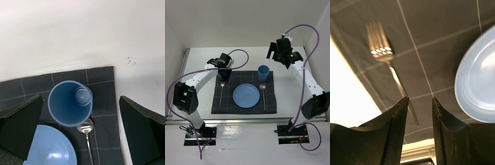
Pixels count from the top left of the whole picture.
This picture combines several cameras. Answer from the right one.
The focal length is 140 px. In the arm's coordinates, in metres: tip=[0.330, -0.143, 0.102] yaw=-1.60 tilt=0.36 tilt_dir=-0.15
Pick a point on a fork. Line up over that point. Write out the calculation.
Fork: pixel (383, 55)
Going straight down, the gripper lands at: (418, 67)
Offset right in the picture ~ -0.054 m
Offset up in the picture ~ 0.023 m
Picture right, in the arm's axes = (cos(yaw), sin(yaw)) = (cos(-1.60), sin(-1.60)) = (-0.029, -1.000)
Picture up, in the arm's axes = (-sin(yaw), cos(yaw)) = (1.000, -0.029)
Move = offset right * picture right + offset up * picture up = -0.054 * (-0.029, -1.000) + 0.023 * (1.000, -0.029) = (0.025, 0.053) m
New position = tip + move = (0.330, -0.143) + (0.025, 0.053) = (0.355, -0.090) m
Length of the move = sqrt(0.025**2 + 0.053**2) = 0.059 m
Lined up already (within 0.02 m)? 0.059 >= 0.02, so no
